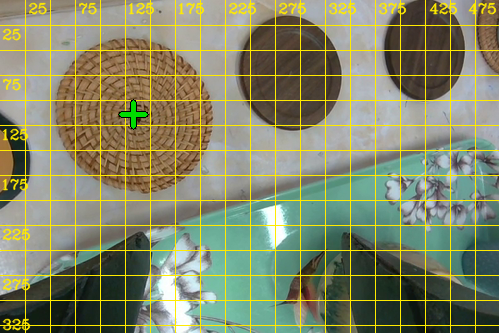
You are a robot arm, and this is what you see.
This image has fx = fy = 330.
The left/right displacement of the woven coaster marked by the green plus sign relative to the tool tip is 81 mm to the left.
